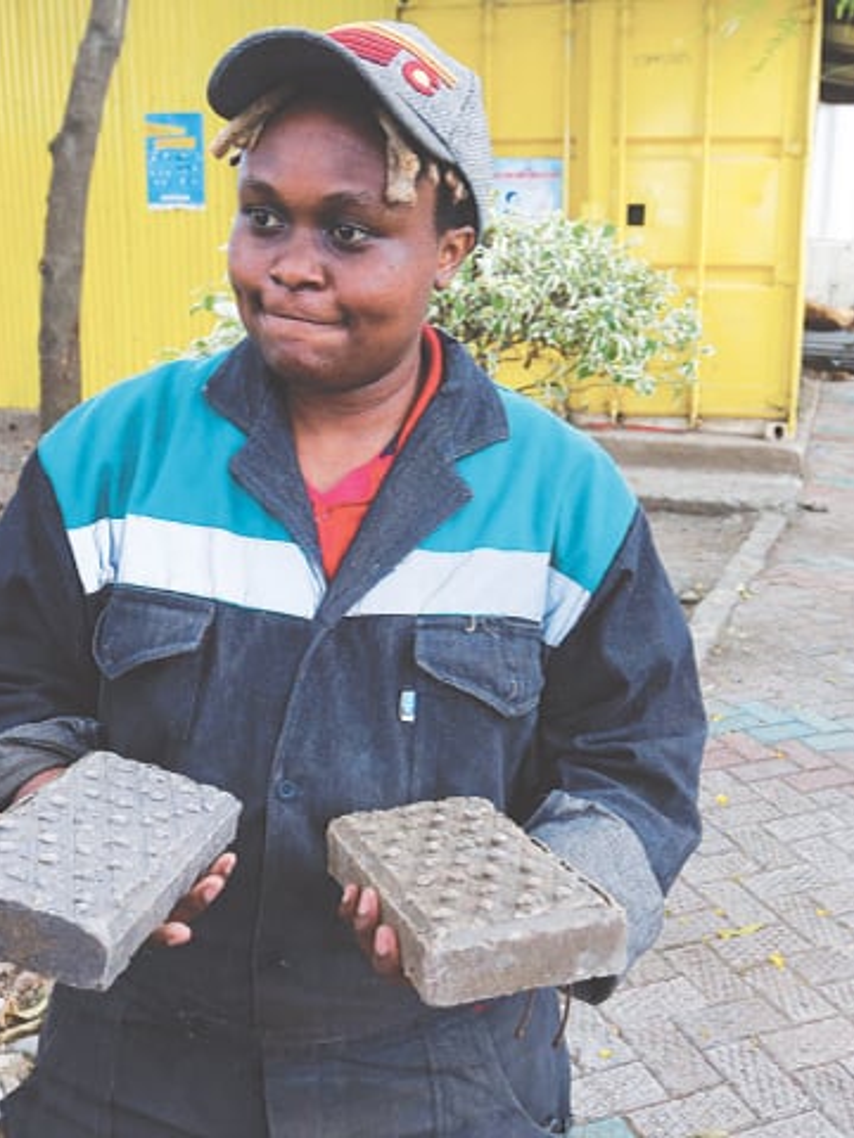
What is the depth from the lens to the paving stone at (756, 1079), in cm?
336.9
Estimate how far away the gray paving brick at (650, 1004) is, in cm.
369.9
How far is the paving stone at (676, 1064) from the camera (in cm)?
347.9
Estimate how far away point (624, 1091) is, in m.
3.346
